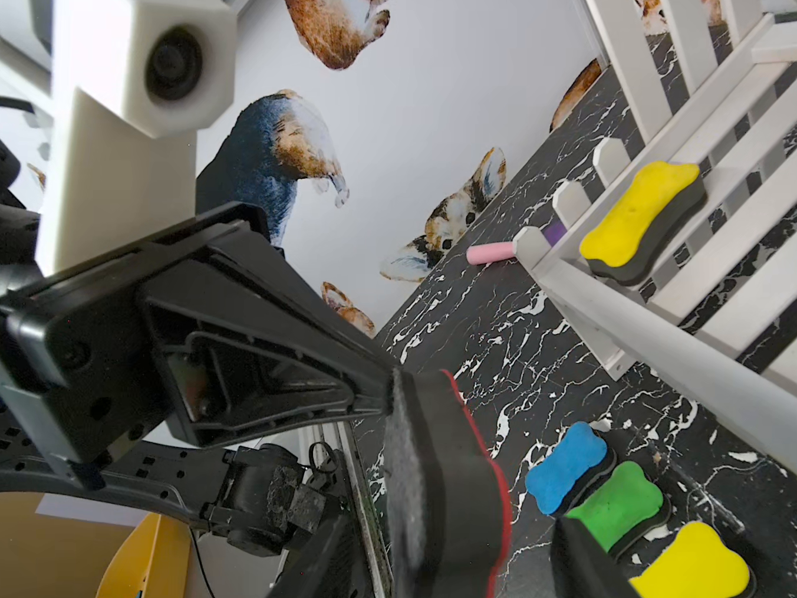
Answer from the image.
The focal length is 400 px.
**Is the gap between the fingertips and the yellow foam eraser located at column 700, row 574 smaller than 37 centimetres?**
Yes

